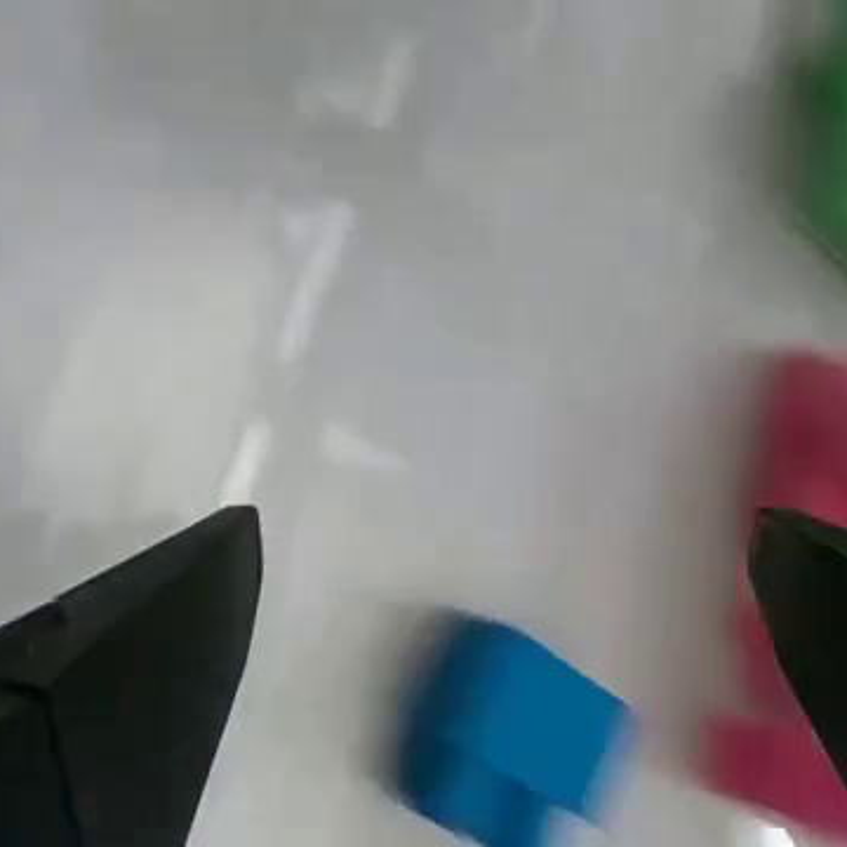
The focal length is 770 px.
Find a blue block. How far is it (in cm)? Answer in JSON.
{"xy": [516, 728], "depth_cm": 22.3}
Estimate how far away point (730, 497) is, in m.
0.344
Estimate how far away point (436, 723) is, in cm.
22.7
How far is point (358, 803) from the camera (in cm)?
22.6
